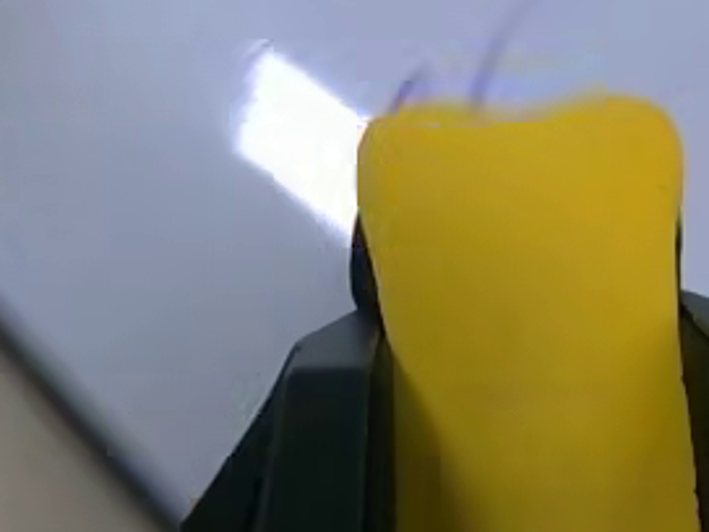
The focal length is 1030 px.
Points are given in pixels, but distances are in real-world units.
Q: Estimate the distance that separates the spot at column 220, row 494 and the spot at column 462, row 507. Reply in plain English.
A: Between the spot at column 220, row 494 and the spot at column 462, row 507, the distance is 2.2 centimeters.
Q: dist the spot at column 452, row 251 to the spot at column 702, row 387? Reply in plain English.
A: The spot at column 452, row 251 and the spot at column 702, row 387 sit about 2.5 centimeters from each other.
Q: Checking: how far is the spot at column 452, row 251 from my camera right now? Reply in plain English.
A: From the look of it, the spot at column 452, row 251 is 9.3 centimeters from the camera.
